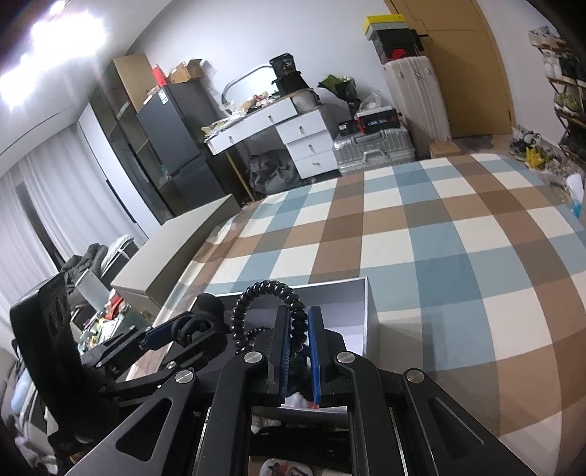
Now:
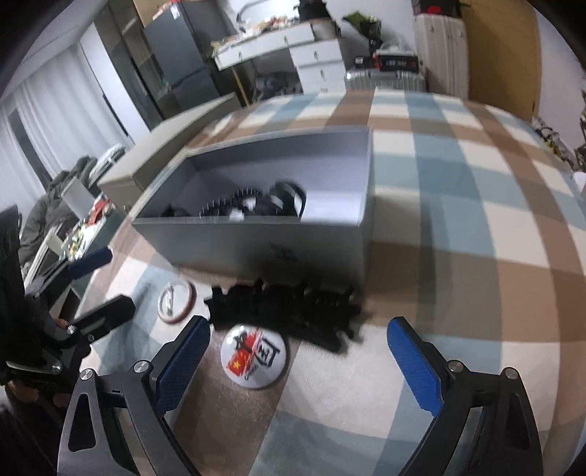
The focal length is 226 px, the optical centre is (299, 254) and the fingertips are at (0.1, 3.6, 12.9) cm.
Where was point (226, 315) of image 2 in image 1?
[260, 451]
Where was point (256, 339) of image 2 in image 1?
[287, 469]
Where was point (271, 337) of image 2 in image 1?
[300, 467]
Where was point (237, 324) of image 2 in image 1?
[270, 459]
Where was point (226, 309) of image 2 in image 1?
[260, 445]
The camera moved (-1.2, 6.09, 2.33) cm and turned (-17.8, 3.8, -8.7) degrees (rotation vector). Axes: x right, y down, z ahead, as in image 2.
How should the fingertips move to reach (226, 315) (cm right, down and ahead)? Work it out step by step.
Match in image 1: (260, 451)
Lens distortion: too large to triangulate
Depth by eye ≈ 13.8 cm
Right of the camera ≈ -4.8 cm
Down from the camera ≈ 3.9 cm
From the fingertips = (right, down, depth) − fingertips = (-4.8, 3.9, 13.8) − (0.1, 3.6, 12.9) = (-4.9, 0.3, 0.9) cm
Between the fingers? maybe
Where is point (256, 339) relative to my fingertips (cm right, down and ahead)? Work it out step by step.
Match in image 1: (287, 469)
Lens distortion: too large to triangulate
Depth by eye ≈ 12.8 cm
Right of the camera ≈ -2.6 cm
Down from the camera ≈ 5.1 cm
From the fingertips = (right, down, depth) − fingertips = (-2.6, 5.1, 12.8) − (0.1, 3.6, 12.9) = (-2.7, 1.5, -0.1) cm
Between the fingers? maybe
